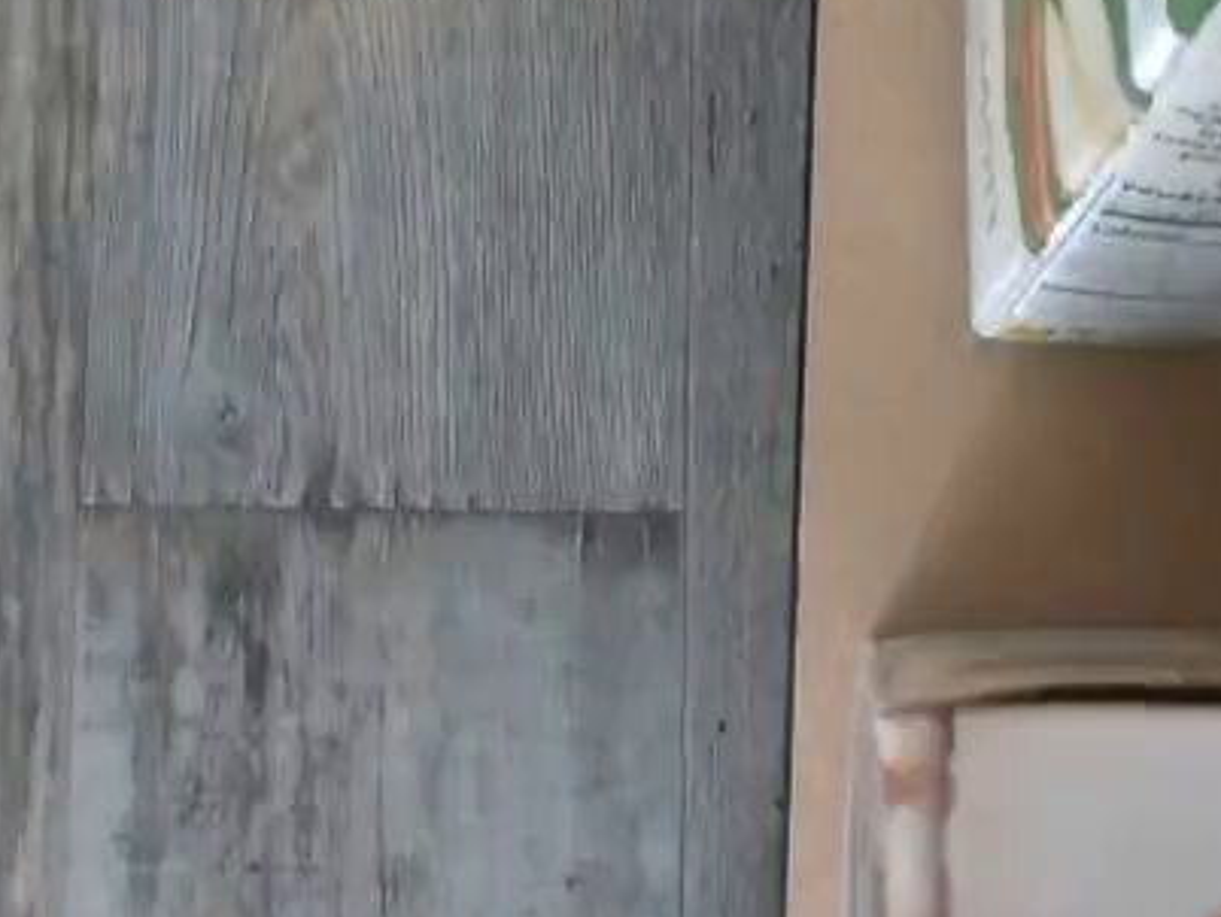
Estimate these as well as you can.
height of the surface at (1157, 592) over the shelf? 0.0 centimetres
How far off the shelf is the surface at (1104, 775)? 20.1 centimetres
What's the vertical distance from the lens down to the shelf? 32.1 centimetres
